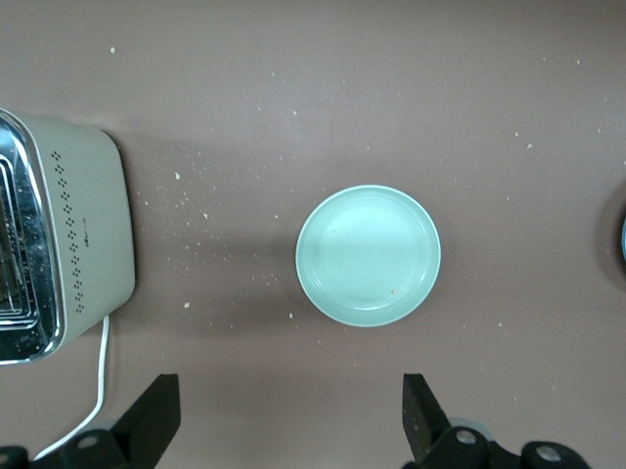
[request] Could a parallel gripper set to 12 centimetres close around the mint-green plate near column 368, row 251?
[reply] No
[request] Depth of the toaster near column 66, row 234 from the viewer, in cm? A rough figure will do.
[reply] Roughly 37 centimetres from the viewpoint.
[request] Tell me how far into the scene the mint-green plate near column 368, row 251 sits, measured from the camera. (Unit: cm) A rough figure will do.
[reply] Roughly 53 centimetres from the viewpoint.
